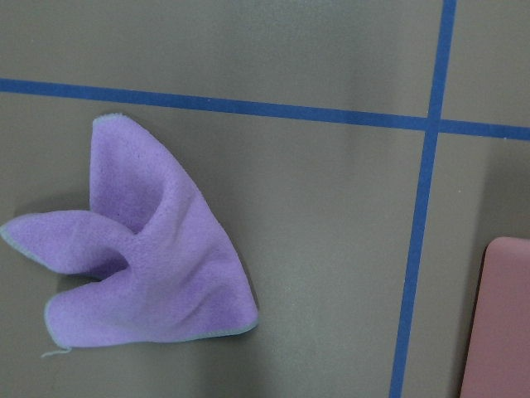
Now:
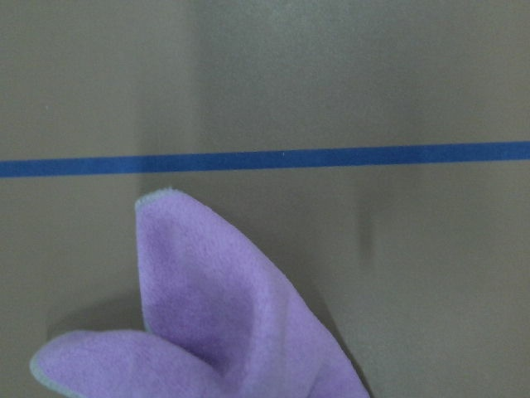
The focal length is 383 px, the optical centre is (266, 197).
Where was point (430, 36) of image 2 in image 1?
[321, 29]
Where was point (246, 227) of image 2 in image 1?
[175, 151]
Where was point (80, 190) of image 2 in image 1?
[52, 107]
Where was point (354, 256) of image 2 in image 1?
[250, 181]
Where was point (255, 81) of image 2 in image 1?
[193, 43]
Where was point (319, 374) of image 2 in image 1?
[208, 252]
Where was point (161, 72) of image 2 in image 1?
[125, 26]
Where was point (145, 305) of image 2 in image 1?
[92, 196]
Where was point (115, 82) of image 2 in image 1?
[88, 28]
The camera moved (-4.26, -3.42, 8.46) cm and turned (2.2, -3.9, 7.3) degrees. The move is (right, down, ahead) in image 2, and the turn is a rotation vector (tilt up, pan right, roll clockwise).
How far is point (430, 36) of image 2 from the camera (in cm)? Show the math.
Same point in image 1: (321, 29)
Lens distortion: small
Without the rotation = (321, 29) rotated by (-2.2, 3.9, -7.3) degrees = (326, 37)
Shift in x = 326 - 430 = -104 px
Pixels from centre = 326 - 266 = 60 px
Depth = (focal length * move right - pixels from centre * move ahead) / shift = (383 * (-4.26) - 60 * 8.46) / (-104) = (-1631.58 - 507.6) / (-104) = -2139.18 / (-104) = 20.6 cm
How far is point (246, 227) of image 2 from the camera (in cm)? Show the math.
Same point in image 1: (175, 151)
Lens distortion: small
Without the rotation = (175, 151) rotated by (-2.2, 3.9, -7.3) degrees = (198, 176)
Shift in y = 176 - 227 = -51 px
Pixels from centre = 176 - 197 = -21 px
Depth = (focal length * move down - pixels from centre * move ahead) / shift = (383 * (-3.42) - (-21) * 8.46) / (-51) = (-1309.86 - (-177.66)) / (-51) = -1132.2 / (-51) = 22.2 cm
